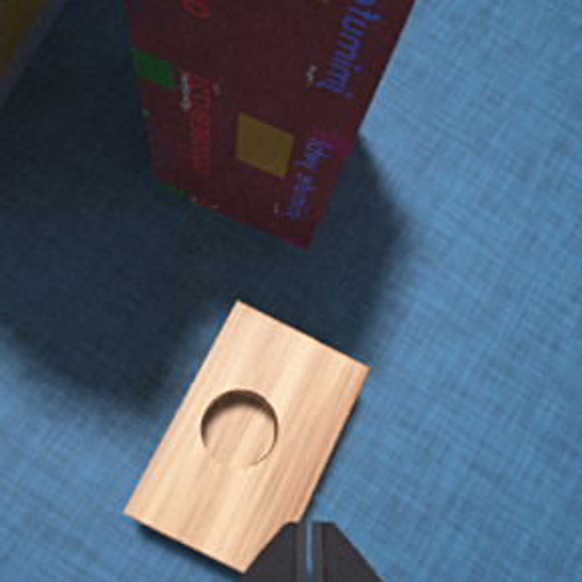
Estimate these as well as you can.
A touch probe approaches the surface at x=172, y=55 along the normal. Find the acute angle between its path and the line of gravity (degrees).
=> 90 deg
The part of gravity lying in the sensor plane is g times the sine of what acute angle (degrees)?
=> 17 deg
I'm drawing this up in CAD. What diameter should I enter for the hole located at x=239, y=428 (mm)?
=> 22 mm
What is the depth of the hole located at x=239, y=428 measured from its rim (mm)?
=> 13 mm
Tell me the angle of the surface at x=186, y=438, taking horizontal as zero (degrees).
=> 0 deg
